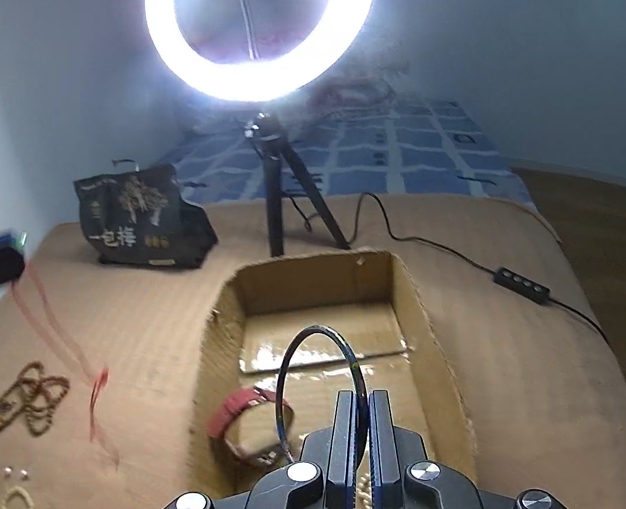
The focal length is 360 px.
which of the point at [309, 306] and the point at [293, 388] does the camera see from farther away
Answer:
The point at [309, 306]
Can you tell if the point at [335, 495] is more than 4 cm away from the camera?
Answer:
Yes
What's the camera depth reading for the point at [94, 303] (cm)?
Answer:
45.0 cm
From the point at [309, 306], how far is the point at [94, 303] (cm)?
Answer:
32.6 cm
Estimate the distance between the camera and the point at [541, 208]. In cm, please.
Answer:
118.1 cm
